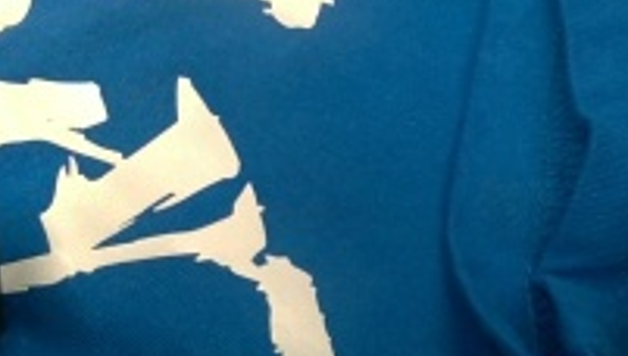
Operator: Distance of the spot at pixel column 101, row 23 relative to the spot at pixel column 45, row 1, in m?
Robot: Roughly 0.011 m.
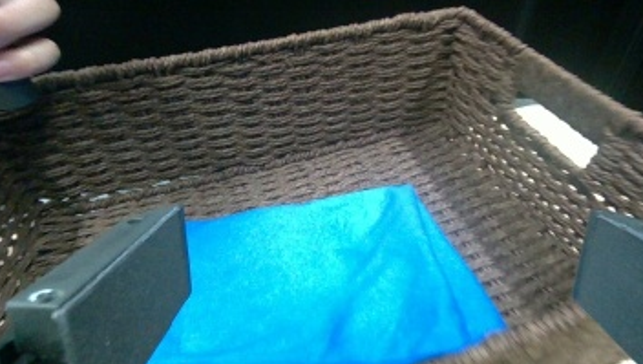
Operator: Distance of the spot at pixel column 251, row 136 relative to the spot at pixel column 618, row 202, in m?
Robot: Roughly 0.275 m.
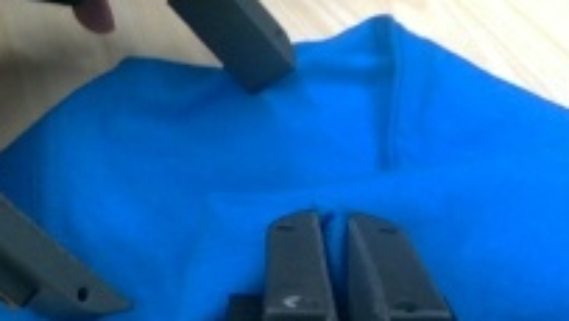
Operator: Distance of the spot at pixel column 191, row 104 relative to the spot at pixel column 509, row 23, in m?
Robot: Roughly 0.125 m.
